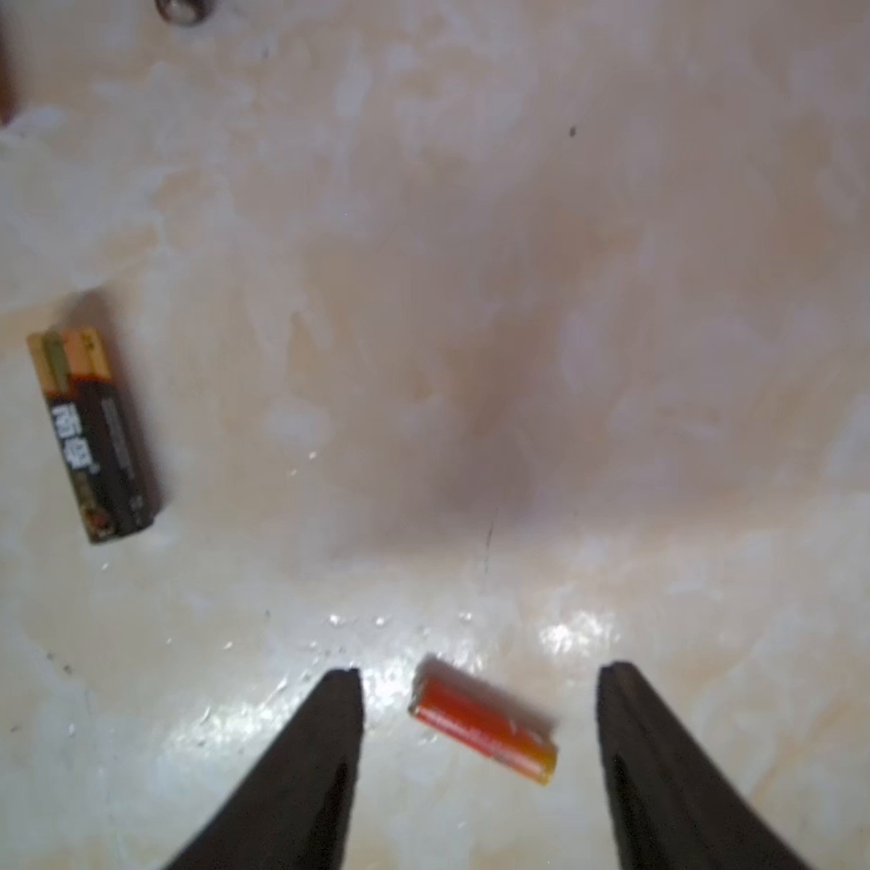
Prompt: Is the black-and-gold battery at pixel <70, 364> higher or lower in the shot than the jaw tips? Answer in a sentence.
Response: The black-and-gold battery at pixel <70, 364> is higher in the shot.

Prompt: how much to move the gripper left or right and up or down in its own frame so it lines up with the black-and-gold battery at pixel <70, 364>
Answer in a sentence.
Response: The alignment correction needed for the black-and-gold battery at pixel <70, 364> in gripper coordinates is 9.9 centimeters left and 4.8 centimeters up.

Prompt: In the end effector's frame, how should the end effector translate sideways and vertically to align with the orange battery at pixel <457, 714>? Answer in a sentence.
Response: To line the gripper up with the orange battery at pixel <457, 714> in its own frame, it should move 0.5 centimeters left and 4.0 centimeters down.

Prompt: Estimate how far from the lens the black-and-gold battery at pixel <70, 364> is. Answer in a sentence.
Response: From where the picture was taken, the black-and-gold battery at pixel <70, 364> is about 11.8 centimeters away.

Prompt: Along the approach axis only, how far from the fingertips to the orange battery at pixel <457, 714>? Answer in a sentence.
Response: Only counting the approach direction, the orange battery at pixel <457, 714> is forward of the fingertip plane by 2.7 centimeters.

